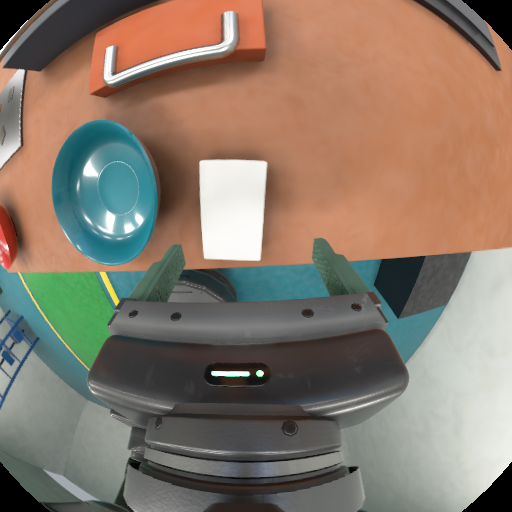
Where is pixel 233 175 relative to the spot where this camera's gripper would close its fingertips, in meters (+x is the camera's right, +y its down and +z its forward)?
(-0.013, -0.067, -0.001)

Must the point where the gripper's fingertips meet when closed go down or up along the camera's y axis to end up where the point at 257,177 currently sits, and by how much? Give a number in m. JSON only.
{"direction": "up", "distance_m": 0.065}

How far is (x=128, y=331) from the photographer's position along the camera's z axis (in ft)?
0.202

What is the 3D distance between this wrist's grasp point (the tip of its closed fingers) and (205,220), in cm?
5.4

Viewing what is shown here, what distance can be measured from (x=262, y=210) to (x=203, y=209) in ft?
0.181

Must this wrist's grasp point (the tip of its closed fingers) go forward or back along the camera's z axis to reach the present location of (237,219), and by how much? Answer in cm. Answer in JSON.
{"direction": "forward", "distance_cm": 2.0}

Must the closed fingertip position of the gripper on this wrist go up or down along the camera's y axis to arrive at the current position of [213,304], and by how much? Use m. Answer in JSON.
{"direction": "down", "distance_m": 0.023}

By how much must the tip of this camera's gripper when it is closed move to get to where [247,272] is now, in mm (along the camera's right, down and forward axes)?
(-44, 102, 1015)

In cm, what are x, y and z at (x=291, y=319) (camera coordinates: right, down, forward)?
(1.3, 2.3, 6.8)

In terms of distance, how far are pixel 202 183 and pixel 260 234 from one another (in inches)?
2.89

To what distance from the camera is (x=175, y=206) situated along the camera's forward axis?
198mm

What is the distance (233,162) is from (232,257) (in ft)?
0.310

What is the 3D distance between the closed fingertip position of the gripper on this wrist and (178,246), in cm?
5.8

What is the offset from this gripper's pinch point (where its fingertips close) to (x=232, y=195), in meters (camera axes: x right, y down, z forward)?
(-0.014, -0.051, 0.008)

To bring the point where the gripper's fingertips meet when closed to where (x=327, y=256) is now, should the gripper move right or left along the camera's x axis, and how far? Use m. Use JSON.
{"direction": "right", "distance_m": 0.057}

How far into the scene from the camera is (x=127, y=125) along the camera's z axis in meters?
0.148

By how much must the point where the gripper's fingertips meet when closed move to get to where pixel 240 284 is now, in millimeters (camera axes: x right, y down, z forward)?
(-89, 181, 1058)

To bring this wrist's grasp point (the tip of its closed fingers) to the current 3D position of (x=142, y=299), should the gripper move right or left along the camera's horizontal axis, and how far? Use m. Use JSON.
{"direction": "left", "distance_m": 0.057}

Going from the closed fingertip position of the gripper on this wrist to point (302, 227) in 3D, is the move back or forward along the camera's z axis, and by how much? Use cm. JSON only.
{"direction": "forward", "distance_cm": 5.1}

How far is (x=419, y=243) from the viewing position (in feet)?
0.744
